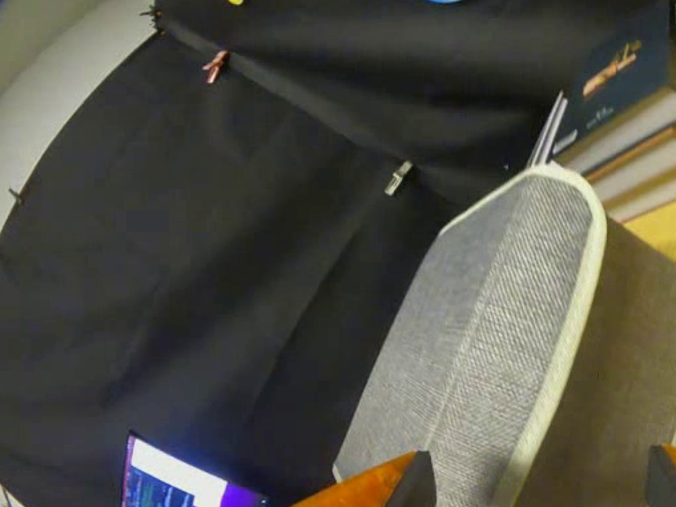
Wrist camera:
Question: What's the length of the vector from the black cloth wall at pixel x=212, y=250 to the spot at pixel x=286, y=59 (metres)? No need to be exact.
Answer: Close to 0.63 m.

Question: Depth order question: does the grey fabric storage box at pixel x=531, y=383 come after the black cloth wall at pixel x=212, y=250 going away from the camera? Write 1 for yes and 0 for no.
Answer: 0

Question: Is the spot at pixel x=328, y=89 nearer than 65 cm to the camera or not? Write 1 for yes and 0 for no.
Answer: 0

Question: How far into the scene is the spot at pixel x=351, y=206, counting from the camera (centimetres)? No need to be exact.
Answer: That's 125 cm.

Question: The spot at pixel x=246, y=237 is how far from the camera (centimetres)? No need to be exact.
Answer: Estimated at 122 cm.

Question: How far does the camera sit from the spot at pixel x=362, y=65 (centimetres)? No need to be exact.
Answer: 102 cm from the camera.

